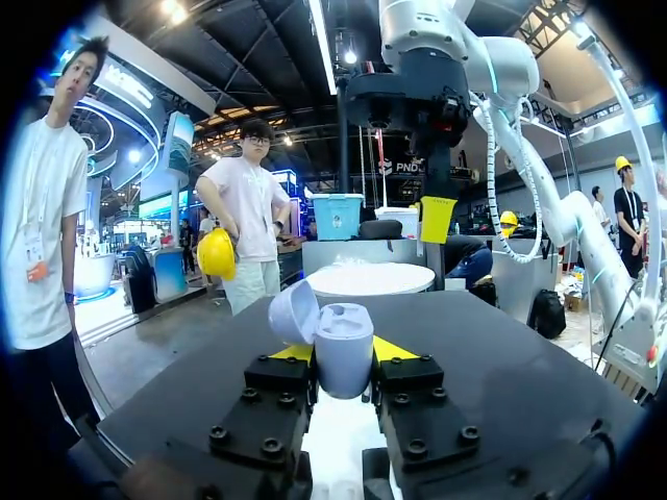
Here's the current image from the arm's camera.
### What depth would a depth sensor at the camera report for the case at pixel <344, 342>?
A: 1.6 feet B: 0.3 feet C: 0.5 feet D: 0.9 feet
B

### How far is the point at <210, 163> from where the picture was taken?
A: 15.4 feet B: 29.6 feet
A

### Give me the depth of the point at <331, 242>.
A: 2.1 feet B: 4.4 feet C: 9.2 feet
B

### Can you tell me which is farther away, the point at <324, 352> or the point at <195, 105>?
A: the point at <324, 352> B: the point at <195, 105>
B

### In the actual world, the case at pixel <344, 342> is how far from the point at <163, 180>?
A: 25.8 feet B: 101.1 feet C: 13.0 feet D: 51.0 feet
C

### Depth to the point at <189, 256>, please.
A: 6.3 feet B: 3.1 feet C: 13.0 feet
C

### Estimate the camera's range to the point at <323, 419>.
A: 0.6 feet B: 0.3 feet C: 0.2 feet D: 0.4 feet
A

### What's the as-the-crow-flies distance from the point at <324, 352> to the point at <323, 419>?
A: 0.3 feet B: 0.5 feet C: 0.2 feet D: 0.1 feet
B

